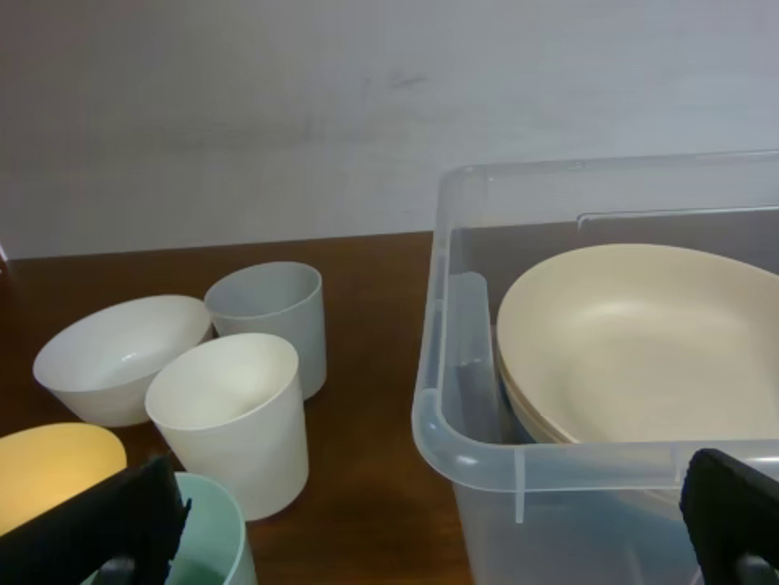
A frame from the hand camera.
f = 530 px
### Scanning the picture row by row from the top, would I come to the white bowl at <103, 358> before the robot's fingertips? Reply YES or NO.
YES

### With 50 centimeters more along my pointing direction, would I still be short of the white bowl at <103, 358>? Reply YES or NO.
NO

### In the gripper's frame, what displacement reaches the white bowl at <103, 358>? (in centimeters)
Left by 26.3 centimeters / down by 15.3 centimeters / forward by 27.3 centimeters

